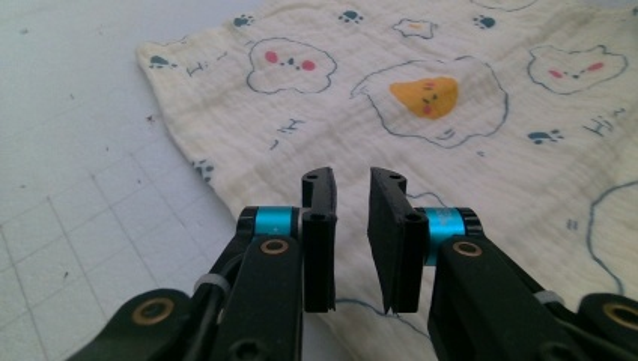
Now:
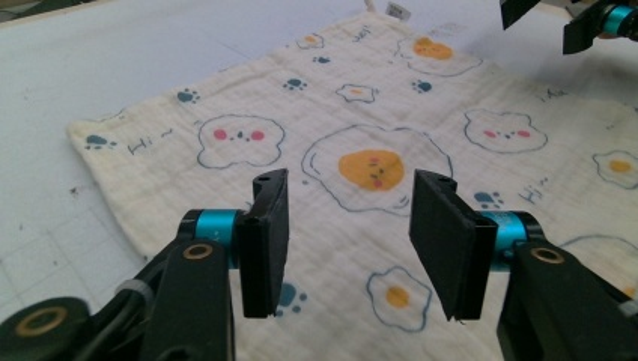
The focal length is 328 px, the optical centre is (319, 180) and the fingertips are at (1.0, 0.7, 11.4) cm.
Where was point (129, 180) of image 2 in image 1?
[183, 96]
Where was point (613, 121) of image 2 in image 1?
out of view
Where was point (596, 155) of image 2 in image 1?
out of view
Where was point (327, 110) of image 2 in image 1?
[382, 45]
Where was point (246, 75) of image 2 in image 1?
[301, 2]
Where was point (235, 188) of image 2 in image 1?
[281, 111]
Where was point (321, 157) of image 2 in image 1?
[371, 89]
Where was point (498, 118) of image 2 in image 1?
[566, 56]
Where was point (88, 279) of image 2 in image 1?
[168, 197]
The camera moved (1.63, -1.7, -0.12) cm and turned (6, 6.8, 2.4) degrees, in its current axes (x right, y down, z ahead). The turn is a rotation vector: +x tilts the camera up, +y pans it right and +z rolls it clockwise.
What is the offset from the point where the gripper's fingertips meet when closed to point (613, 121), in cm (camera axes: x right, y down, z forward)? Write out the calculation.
Match in image 1: out of view, so can't triangulate
Estimated depth: about 24.2 cm
Right of the camera: about 21.9 cm
Down from the camera: about -4.4 cm
Offset = (right, down, depth) - fingertips = (21.9, -4.4, 24.2) - (1.0, 0.7, 11.4) = (20.9, -5.1, 12.8) cm
Between the fingers? no
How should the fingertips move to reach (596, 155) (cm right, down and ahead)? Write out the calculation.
Match in image 1: out of view, so can't triangulate
Estimated depth: about 21.3 cm
Right of the camera: about 18.2 cm
Down from the camera: about -1.6 cm
Offset = (right, down, depth) - fingertips = (18.2, -1.6, 21.3) - (1.0, 0.7, 11.4) = (17.2, -2.3, 9.9) cm
Between the fingers? no
